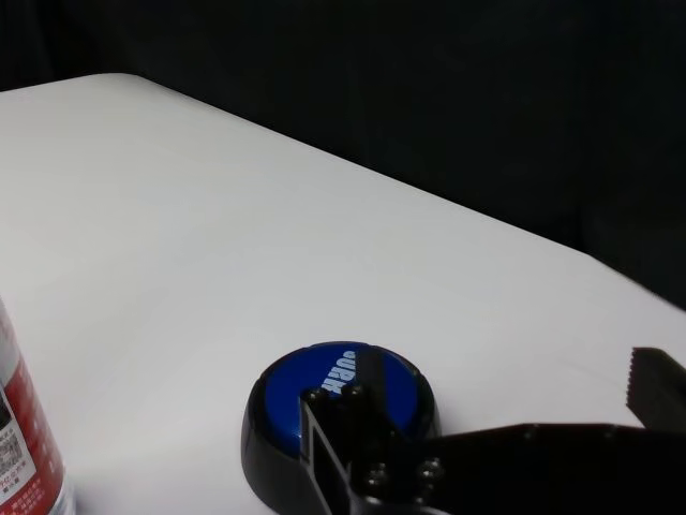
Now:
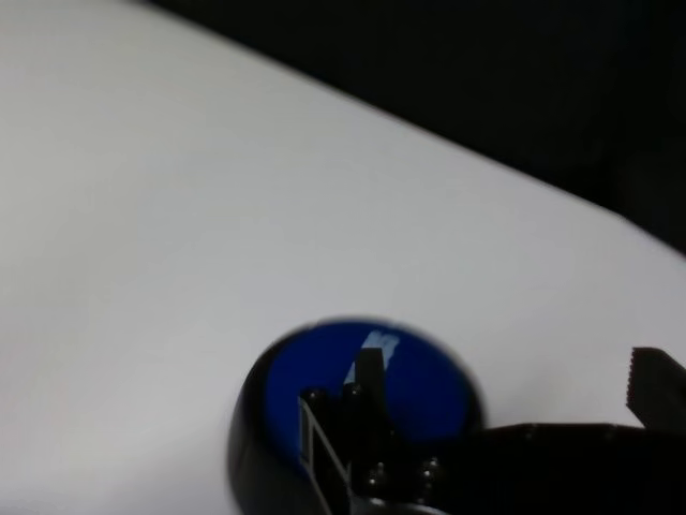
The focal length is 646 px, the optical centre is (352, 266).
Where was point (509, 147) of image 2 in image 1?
[496, 201]
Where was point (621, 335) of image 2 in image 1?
[571, 355]
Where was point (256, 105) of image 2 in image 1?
[283, 175]
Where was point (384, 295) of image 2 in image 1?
[375, 328]
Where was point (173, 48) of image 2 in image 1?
[217, 130]
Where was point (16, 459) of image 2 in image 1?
[87, 452]
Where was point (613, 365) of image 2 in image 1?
[560, 379]
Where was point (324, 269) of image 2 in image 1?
[328, 309]
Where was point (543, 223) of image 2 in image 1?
[520, 265]
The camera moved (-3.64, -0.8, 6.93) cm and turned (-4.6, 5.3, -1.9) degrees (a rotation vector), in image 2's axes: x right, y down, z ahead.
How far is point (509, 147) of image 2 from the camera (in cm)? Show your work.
In image 1: (496, 201)
Lens distortion: small
With the camera's turn undone = (496, 201) rotated by (4.6, -5.3, 1.9) degrees = (438, 153)
Parallax in x = 438 − 509 = -71 px
Pixels from centre = 438 − 352 = 86 px
Depth = (focal length × move right − pixels from centre × move ahead) ÷ parallax = (646 × (-3.64) − 86 × 6.93) ÷ (-71) = (-2351.44 − 595.98) ÷ (-71) = -2947.42 ÷ (-71) = 41.5 cm
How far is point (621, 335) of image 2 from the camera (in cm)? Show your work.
In image 1: (571, 355)
Lens distortion: small
With the camera's turn undone = (571, 355) rotated by (4.6, -5.3, 1.9) degrees = (503, 307)
Parallax in x = 503 − 621 = -118 px
Pixels from centre = 503 − 352 = 151 px
Depth = (focal length × move right − pixels from centre × move ahead) ÷ parallax = (646 × (-3.64) − 151 × 6.93) ÷ (-118) = (-2351.44 − 1046.43) ÷ (-118) = -3397.87 ÷ (-118) = 28.8 cm
